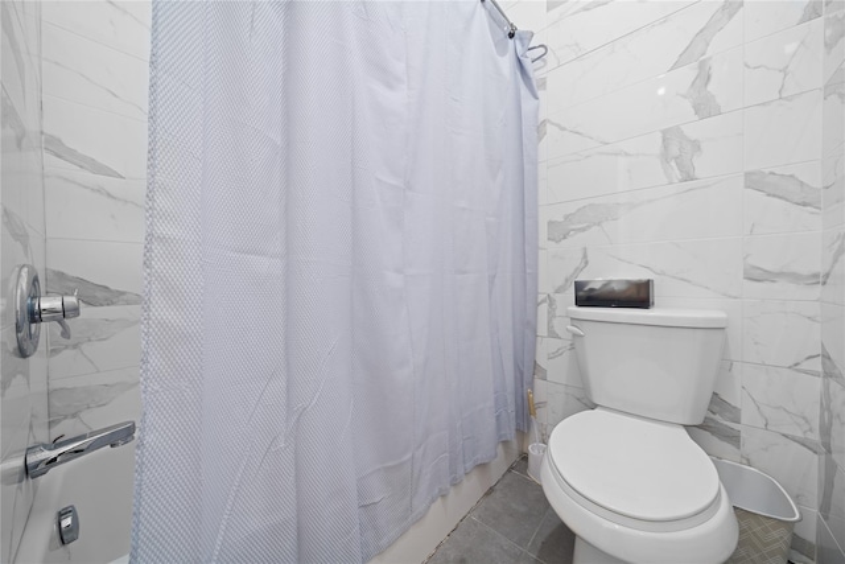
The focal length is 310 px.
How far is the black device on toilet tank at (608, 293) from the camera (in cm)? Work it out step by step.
Opposite edges: (574, 293), (653, 293)
Real span ≈ 26.5 cm
Span in the image = 653 - 574 = 79 px
Depth = focal length × real span / span in the image = 310 × 26.5 / 79 = 104.0 cm
